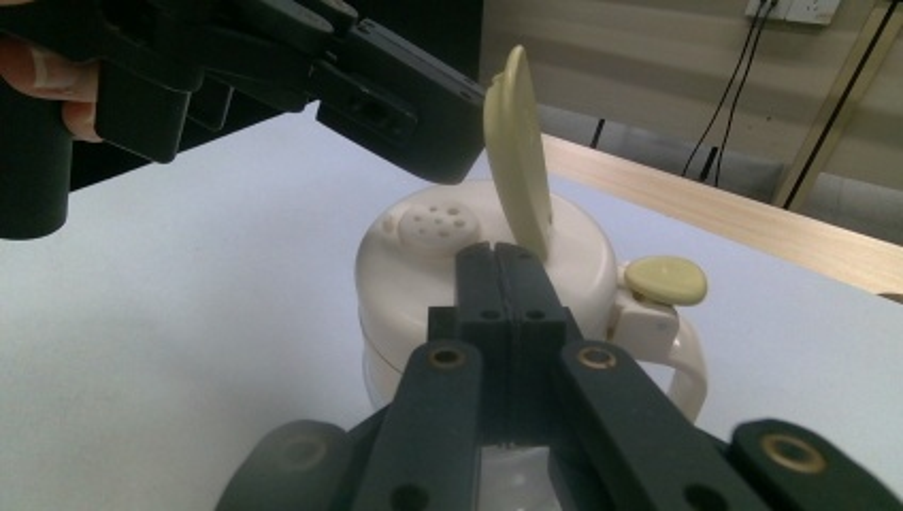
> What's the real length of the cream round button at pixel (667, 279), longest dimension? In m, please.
~0.021 meters
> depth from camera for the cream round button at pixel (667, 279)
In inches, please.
~5.0 inches
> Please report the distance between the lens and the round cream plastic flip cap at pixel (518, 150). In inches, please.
~4.3 inches
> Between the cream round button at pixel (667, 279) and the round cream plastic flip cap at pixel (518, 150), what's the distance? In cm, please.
~5.7 centimeters
